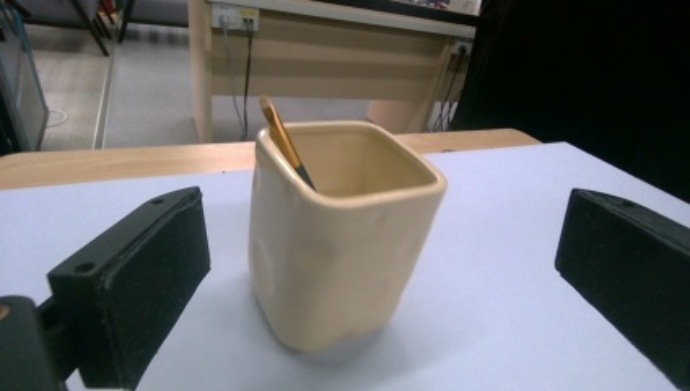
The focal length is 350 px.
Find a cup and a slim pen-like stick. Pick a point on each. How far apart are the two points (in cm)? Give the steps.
Cup: at (339, 235), depth ~ 15.5 cm
Slim pen-like stick: at (279, 134), depth ~ 19.3 cm
Gap across the image ~ 6.1 cm
Depth gap = 19.3 - 15.5 = 3.8 cm
Distance = sqrt(gap across the image**2 + depth gap**2) = sqrt(6.1**2 + 3.8**2) = 7.2 cm
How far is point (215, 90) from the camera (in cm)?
148.0
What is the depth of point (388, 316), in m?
0.225
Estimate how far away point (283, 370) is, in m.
0.202
